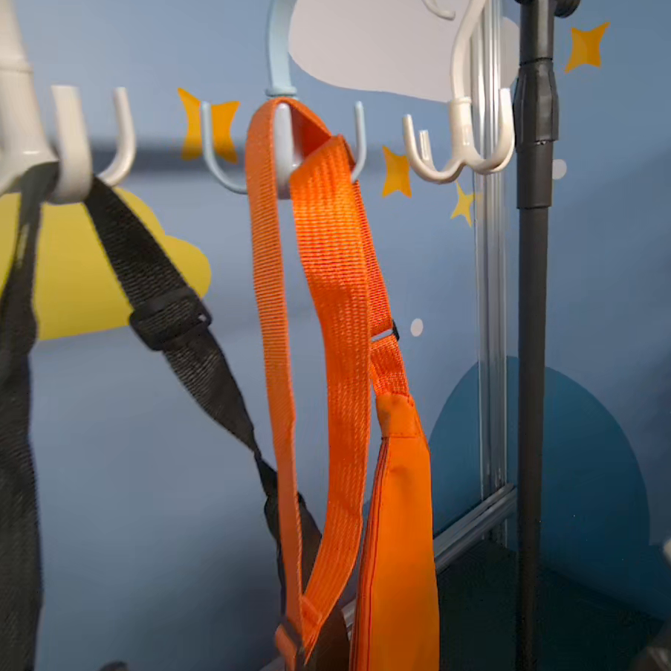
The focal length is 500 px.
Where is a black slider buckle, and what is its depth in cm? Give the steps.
Pixel: (155, 326)
Edges: (138, 334), (202, 302)
Size in the image = sqrt((202 - 138)^2 + (334 - 302)^2) = 72 px
Physical size: about 2.7 cm
Depth = focal length * physical size / size in the image = 500 * 2.7 / 72 = 18.8 cm
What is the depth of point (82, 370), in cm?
42.3
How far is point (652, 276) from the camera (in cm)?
66.4
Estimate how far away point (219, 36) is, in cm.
45.0
